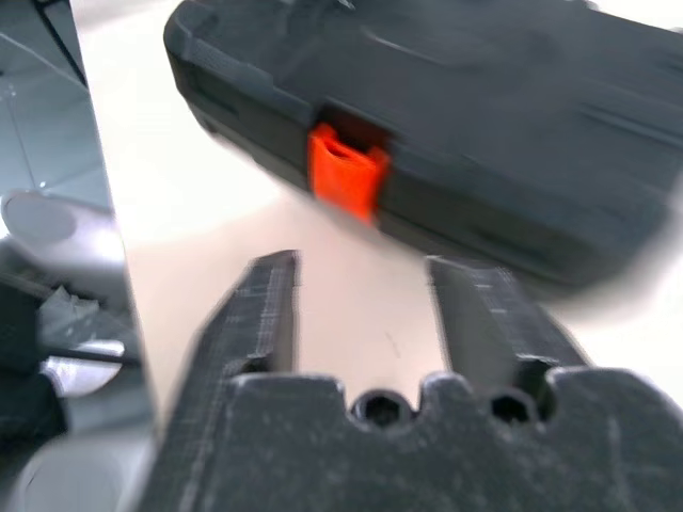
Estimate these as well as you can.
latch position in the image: <347, 172>
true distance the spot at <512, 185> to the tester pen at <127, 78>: not in the image
